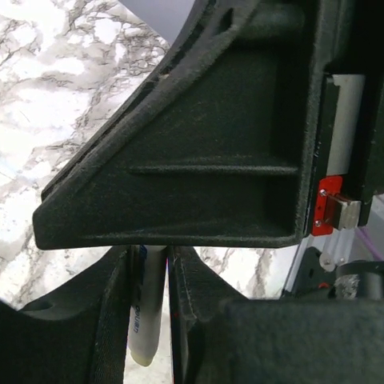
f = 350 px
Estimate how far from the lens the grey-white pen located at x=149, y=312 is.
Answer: 125 millimeters
